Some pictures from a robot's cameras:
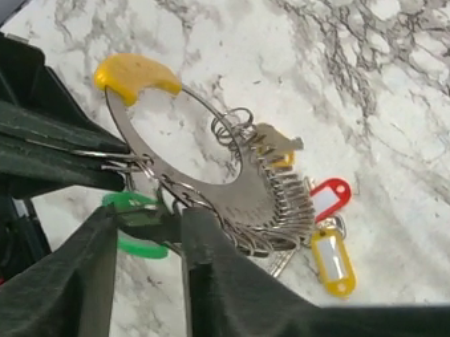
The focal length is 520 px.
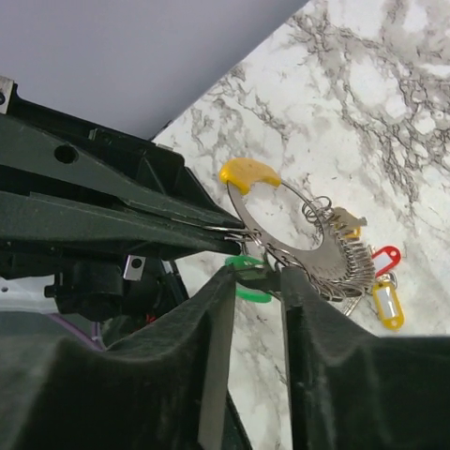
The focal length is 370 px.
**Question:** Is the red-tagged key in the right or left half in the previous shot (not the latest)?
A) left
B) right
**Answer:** B) right

